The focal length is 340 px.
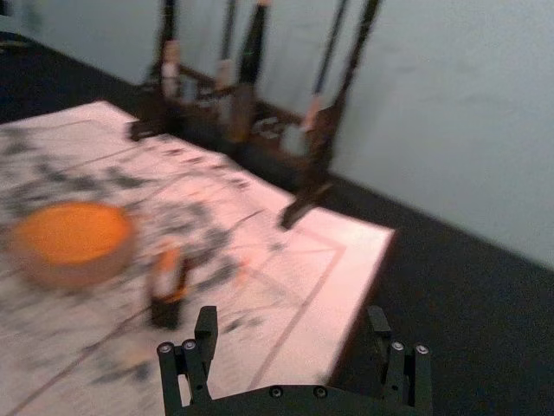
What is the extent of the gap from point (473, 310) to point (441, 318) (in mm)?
42

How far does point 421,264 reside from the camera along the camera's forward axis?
37.1cm

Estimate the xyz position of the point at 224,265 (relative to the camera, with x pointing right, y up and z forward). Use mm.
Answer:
(-45, -51, 305)

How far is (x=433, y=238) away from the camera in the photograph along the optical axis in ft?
1.357

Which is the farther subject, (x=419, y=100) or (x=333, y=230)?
(x=419, y=100)

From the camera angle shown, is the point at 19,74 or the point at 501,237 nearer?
the point at 501,237

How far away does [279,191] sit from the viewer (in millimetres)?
429

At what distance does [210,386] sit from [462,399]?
192mm

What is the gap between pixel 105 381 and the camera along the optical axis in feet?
0.697

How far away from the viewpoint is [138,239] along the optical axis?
11.67 inches

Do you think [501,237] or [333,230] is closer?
[333,230]

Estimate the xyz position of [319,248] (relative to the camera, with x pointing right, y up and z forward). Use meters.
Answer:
(0.047, -0.042, 0.355)

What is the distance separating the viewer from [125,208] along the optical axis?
346 millimetres

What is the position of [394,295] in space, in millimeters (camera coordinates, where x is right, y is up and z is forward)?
(115, -84, 328)

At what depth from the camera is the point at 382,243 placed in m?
0.364

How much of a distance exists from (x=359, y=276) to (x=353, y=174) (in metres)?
0.202

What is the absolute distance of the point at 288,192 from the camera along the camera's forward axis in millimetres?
432

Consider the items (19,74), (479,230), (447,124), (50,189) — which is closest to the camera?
(50,189)

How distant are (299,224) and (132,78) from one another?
0.462 m

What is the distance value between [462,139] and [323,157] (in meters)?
0.189

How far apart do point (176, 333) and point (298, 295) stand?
10.6 centimetres

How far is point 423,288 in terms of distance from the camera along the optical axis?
344mm

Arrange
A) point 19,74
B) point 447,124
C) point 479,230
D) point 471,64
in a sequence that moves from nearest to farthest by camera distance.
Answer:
point 471,64 < point 447,124 < point 479,230 < point 19,74
